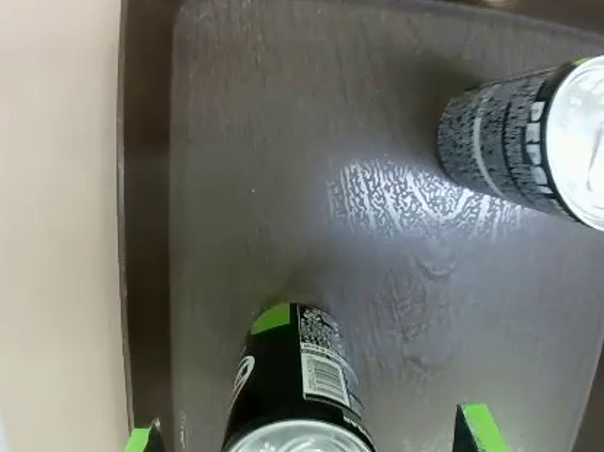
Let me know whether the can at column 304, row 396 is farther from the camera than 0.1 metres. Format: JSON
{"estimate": true}
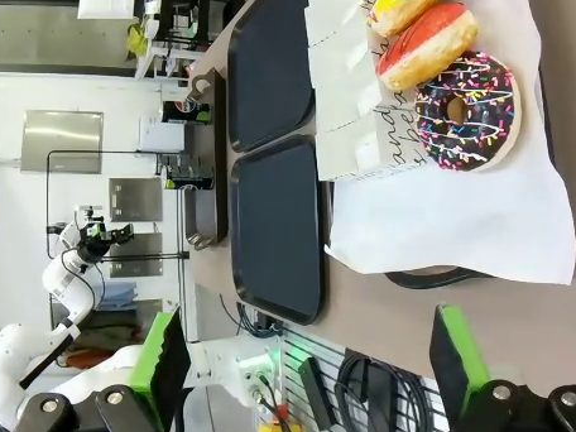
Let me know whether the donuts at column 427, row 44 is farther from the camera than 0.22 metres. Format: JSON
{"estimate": true}
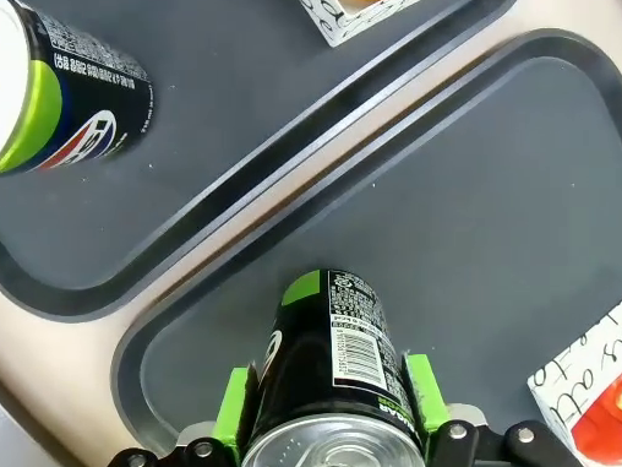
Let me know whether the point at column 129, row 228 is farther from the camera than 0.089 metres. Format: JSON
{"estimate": true}
